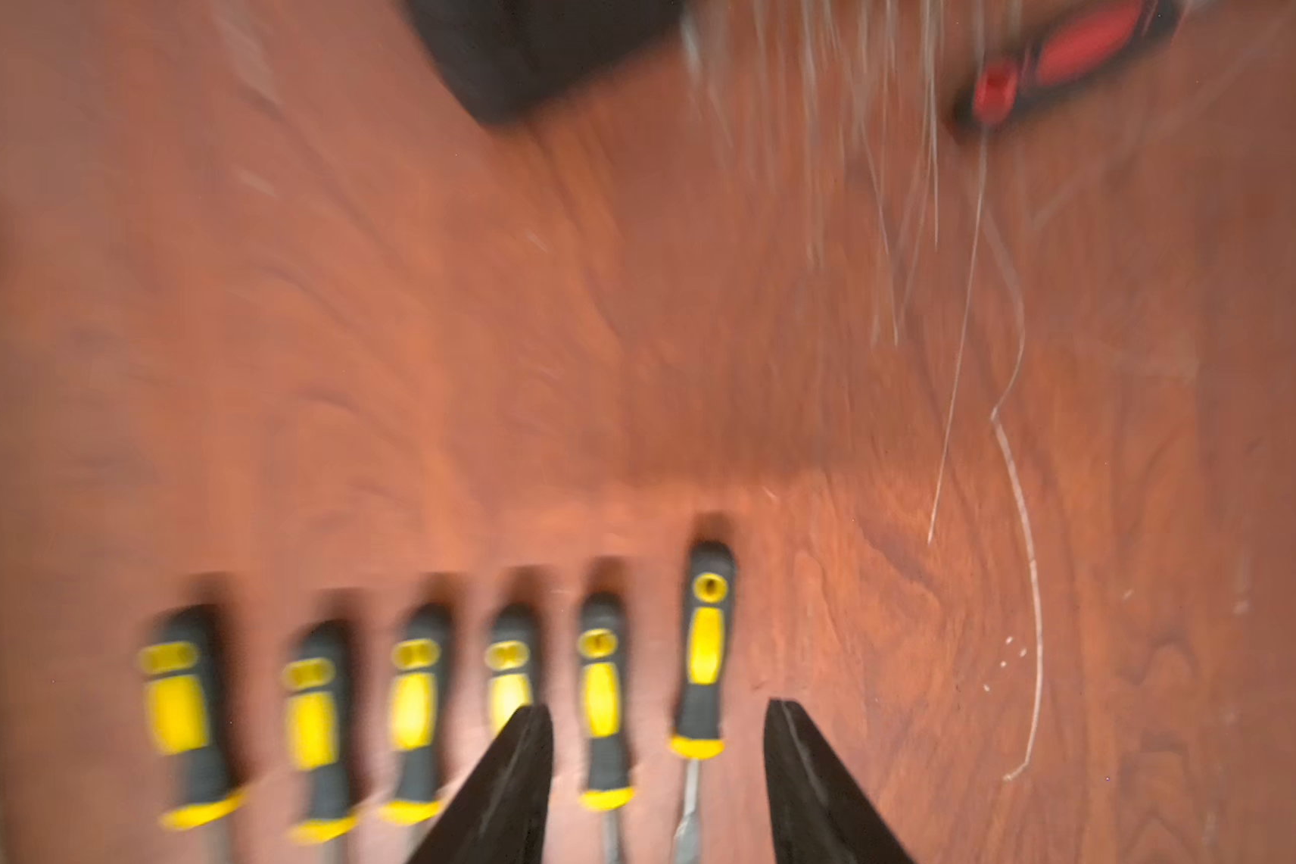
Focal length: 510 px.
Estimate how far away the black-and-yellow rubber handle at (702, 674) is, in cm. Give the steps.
Actual size ≈ 6.3 cm
Edge pixels: (696, 759), (712, 542)
Size in pixels = √((712 − 696)² + (759 − 542)²) = 218 px
Distance = focal length × actual size ÷ size in pixels = 510 × 6.3 ÷ 218 = 14.7 cm
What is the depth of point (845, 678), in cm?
16.9
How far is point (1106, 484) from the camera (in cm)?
16.8
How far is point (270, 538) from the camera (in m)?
0.16
